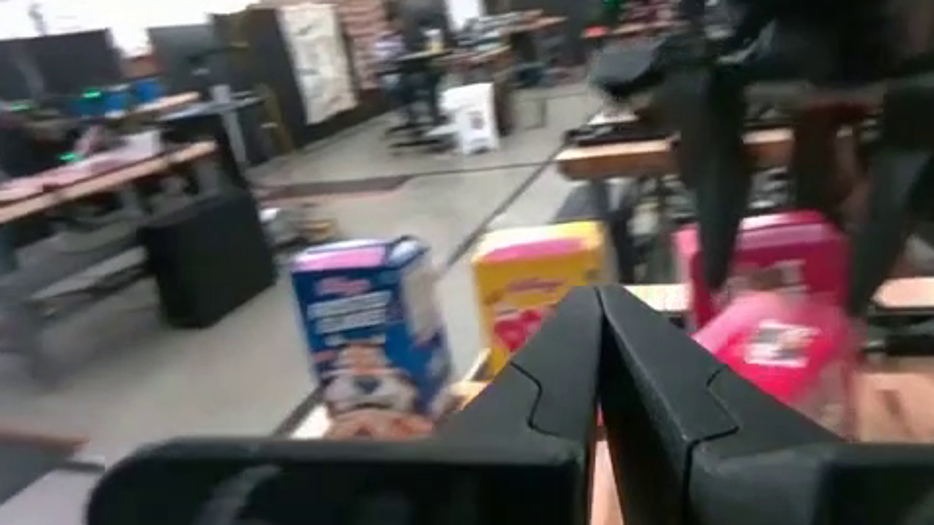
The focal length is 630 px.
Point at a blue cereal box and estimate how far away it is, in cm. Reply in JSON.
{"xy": [370, 317], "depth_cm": 36.8}
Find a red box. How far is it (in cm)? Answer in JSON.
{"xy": [785, 337], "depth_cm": 23.1}
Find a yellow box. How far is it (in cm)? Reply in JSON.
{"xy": [534, 261], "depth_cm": 33.9}
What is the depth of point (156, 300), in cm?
348.2
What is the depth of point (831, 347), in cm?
22.8
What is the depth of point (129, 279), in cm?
325.3
